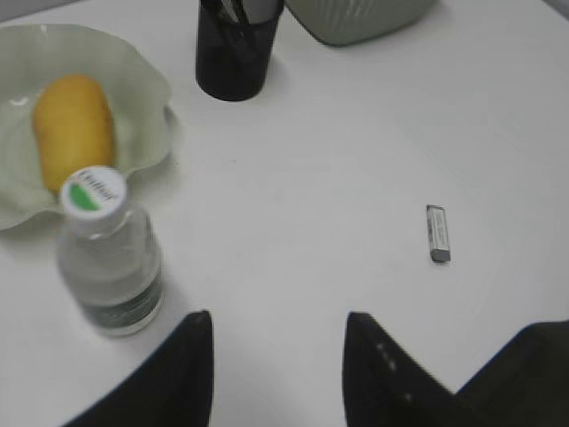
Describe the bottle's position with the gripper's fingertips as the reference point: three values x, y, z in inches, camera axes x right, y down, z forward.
-3.6, -0.6, 5.9
